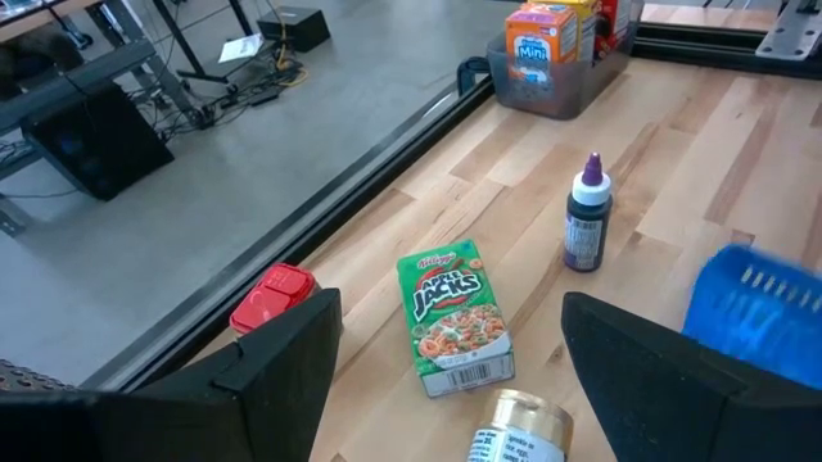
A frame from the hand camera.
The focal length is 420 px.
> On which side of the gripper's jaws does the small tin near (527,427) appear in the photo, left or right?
right
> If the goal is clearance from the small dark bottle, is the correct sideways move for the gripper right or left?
left
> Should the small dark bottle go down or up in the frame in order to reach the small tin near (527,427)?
down
